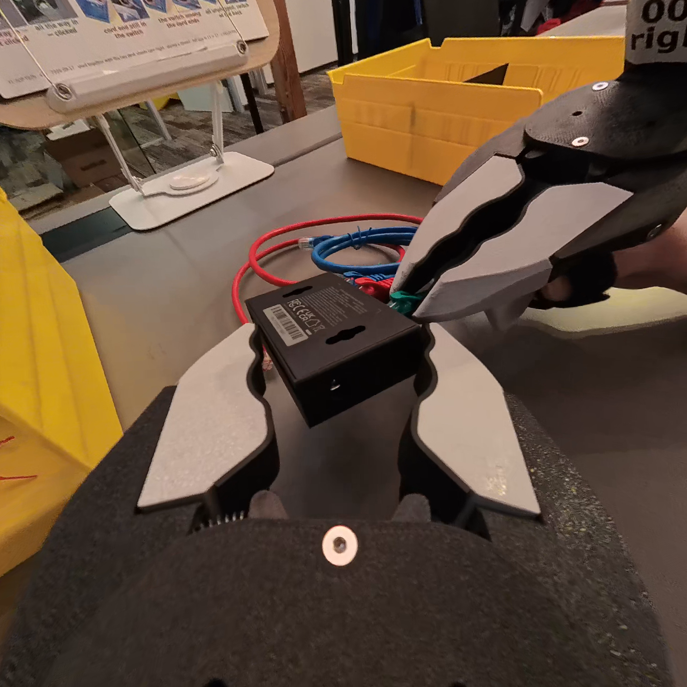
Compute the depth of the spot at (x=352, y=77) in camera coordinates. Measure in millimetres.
356 millimetres
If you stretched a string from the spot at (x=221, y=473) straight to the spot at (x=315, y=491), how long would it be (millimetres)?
115 millimetres
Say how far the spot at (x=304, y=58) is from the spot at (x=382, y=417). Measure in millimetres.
5846 millimetres
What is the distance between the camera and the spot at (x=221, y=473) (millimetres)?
64 millimetres
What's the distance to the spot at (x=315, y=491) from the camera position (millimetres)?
164 millimetres
